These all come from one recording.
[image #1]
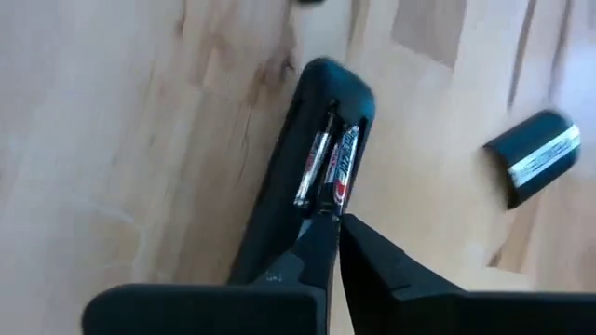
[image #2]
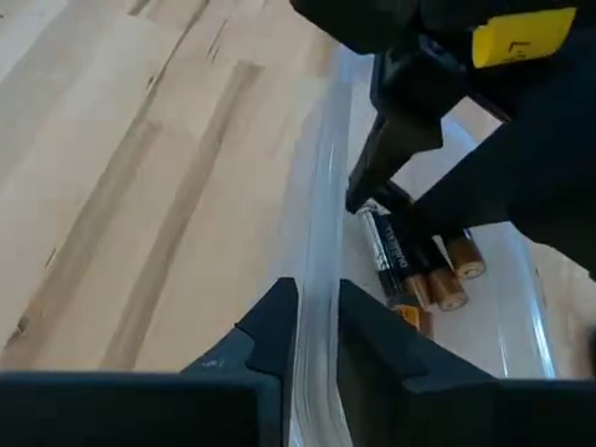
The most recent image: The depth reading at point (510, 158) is 5.1 inches.
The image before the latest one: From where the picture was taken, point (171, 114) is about 4.7 inches away.
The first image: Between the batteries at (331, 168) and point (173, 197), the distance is 2.5 inches.
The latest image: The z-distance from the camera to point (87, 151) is 8.9 inches.
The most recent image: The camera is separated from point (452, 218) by 7.0 inches.
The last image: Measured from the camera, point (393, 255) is 7.4 inches away.
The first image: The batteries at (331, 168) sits 4.5 inches from the camera.
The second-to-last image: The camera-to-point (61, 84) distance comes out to 4.2 inches.
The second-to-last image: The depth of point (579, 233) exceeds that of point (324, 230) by 4.3 inches.
